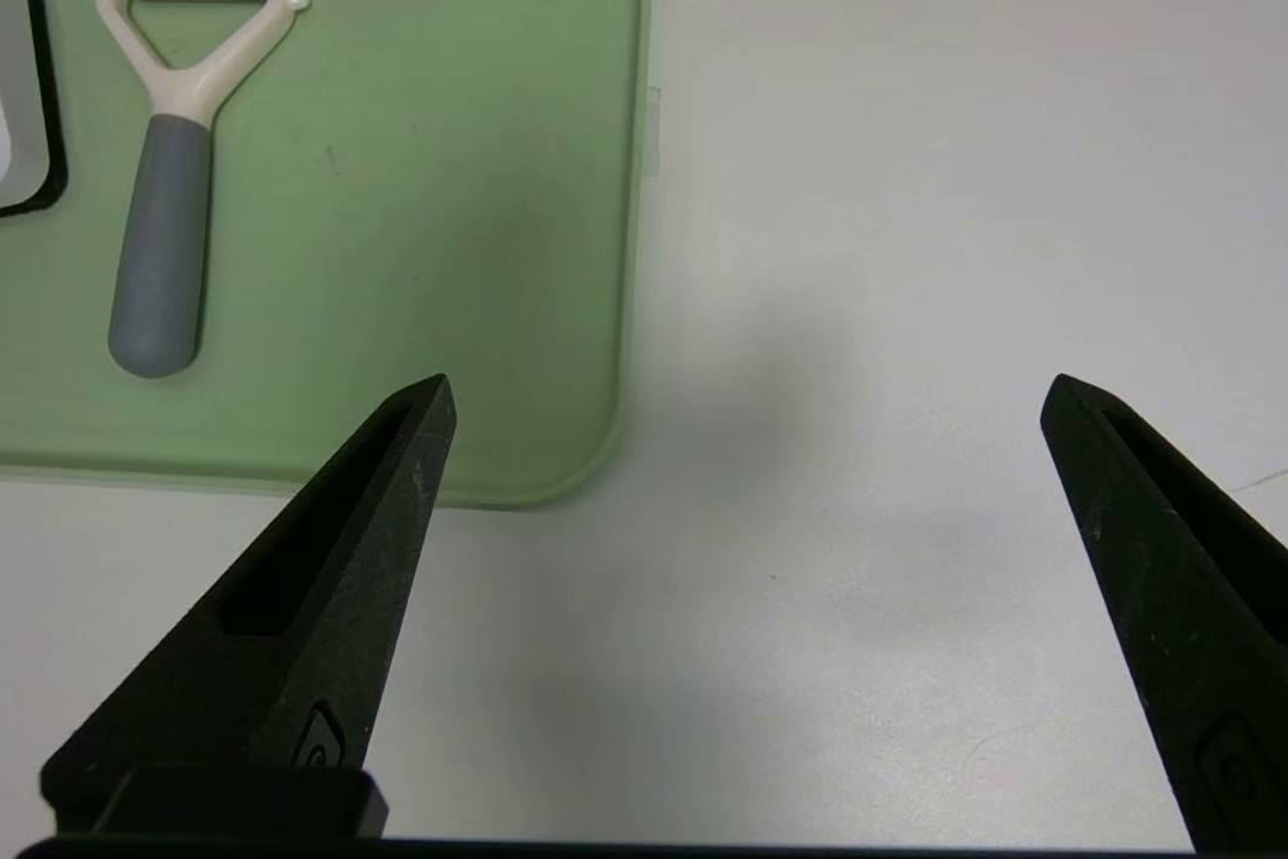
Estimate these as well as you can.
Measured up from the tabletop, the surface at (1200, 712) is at 17 cm.
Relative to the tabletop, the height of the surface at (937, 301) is 0 cm.
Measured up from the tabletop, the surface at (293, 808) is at 19 cm.
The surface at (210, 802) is 19 cm above the tabletop.
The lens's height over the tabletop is 25 cm.
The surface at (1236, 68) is 0 cm above the tabletop.
